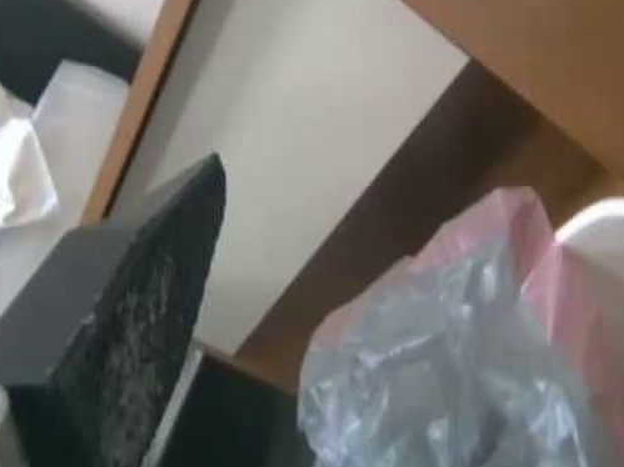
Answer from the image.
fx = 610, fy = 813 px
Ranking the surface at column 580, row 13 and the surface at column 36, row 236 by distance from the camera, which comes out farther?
the surface at column 36, row 236
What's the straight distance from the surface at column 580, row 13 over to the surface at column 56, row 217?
54.5 centimeters
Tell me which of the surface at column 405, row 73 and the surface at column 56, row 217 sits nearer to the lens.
the surface at column 405, row 73
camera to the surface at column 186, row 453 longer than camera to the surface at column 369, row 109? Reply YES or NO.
YES
